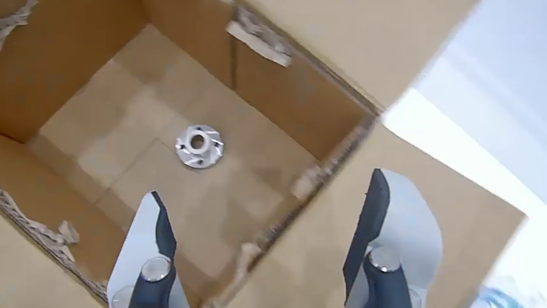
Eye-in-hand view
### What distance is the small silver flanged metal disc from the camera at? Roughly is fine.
~37 centimeters

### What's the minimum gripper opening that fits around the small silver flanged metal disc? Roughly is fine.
~6 centimeters

